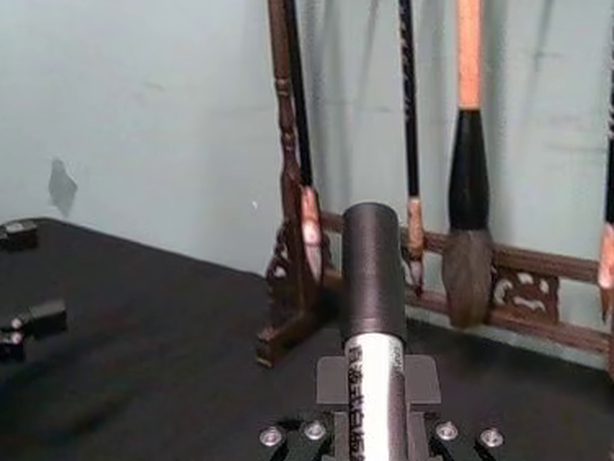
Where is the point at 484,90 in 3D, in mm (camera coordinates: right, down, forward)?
(121, -95, 424)

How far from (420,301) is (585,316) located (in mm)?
112

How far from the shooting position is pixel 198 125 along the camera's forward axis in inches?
24.61

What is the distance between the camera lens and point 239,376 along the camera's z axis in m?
0.487

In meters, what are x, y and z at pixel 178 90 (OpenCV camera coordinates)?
(-0.124, -0.137, 0.624)

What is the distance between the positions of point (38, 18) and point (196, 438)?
1.771 ft

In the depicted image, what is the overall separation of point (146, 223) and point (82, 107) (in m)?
0.153

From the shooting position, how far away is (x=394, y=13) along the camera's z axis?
0.447m

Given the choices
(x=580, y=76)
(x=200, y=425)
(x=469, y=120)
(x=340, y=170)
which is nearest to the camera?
(x=469, y=120)

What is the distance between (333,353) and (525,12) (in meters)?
0.284

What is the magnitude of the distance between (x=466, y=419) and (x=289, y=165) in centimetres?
21.0

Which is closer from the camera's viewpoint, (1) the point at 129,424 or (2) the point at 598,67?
(2) the point at 598,67

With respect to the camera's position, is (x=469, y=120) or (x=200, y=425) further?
(x=200, y=425)

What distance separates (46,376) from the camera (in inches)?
20.27

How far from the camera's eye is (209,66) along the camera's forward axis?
58.7cm

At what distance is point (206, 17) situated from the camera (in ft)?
1.864

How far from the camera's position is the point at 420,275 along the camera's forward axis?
433 millimetres

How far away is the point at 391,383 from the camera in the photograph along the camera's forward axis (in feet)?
0.504

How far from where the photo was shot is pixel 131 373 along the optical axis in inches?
19.94

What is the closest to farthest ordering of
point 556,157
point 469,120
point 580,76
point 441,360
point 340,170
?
1. point 469,120
2. point 580,76
3. point 556,157
4. point 441,360
5. point 340,170

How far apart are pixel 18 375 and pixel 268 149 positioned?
0.882ft

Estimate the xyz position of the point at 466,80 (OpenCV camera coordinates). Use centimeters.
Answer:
(8.9, -8.4, 34.9)

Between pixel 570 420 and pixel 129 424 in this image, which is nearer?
pixel 570 420
